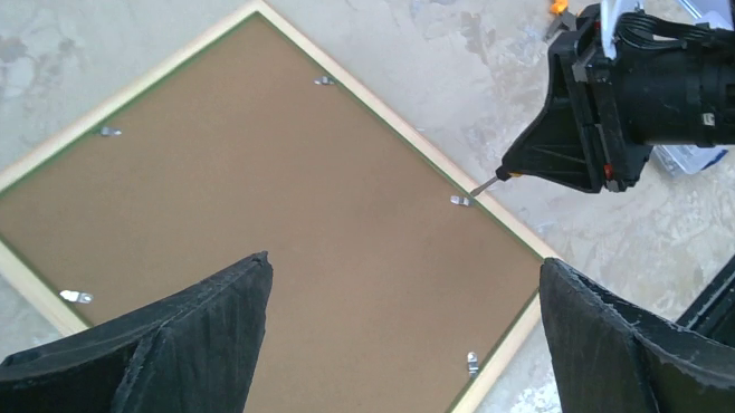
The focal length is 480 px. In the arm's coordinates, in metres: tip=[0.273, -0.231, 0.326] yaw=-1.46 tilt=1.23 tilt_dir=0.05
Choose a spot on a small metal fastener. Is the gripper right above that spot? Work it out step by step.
Small metal fastener: at (80, 297)
Where the gripper would land: (362, 338)
Error right in the image ~ -0.232 m
Error up in the image ~ 0.028 m
Image right, in the arm's axes = (cos(yaw), sin(yaw)) = (cos(-1.46), sin(-1.46)) = (0.111, -0.994)
Image up, in the arm's axes = (-sin(yaw), cos(yaw)) = (0.994, 0.111)
Move = error right * image right + error up * image up = -0.232 * (0.111, -0.994) + 0.028 * (0.994, 0.111) = (0.002, 0.234) m
Goal = tip + move = (0.273, -0.231) + (0.002, 0.234) = (0.275, 0.003) m
Distance to move = sqrt(0.002**2 + 0.234**2) = 0.234 m
Lined up (within 0.02 m)? 0.234 >= 0.02, so no
